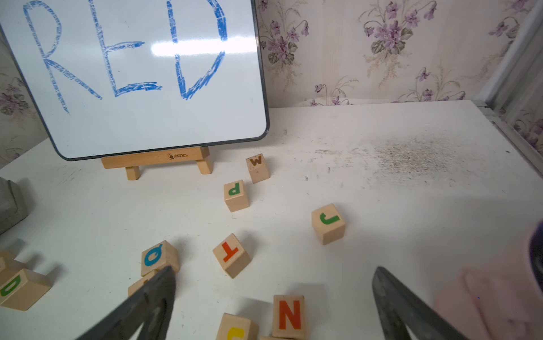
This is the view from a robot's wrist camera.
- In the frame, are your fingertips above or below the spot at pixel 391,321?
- The fingertips appear above the spot at pixel 391,321 in the frame.
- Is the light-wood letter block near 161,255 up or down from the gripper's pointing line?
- Go down.
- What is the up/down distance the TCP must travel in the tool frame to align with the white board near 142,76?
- The white board is 7.6 cm up.
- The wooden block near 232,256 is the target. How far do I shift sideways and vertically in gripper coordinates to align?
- Move 4.6 cm left and 8.8 cm down.
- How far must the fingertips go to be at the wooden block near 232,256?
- Looks like 13.1 cm.
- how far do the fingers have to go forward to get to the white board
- 26.6 cm ahead.
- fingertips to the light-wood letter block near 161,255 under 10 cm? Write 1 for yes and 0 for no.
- 0
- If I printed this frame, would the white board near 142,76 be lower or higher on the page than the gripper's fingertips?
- In the frame, the white board near 142,76 appears higher than the gripper's fingertips.
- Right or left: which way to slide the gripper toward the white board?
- Hmm, left.
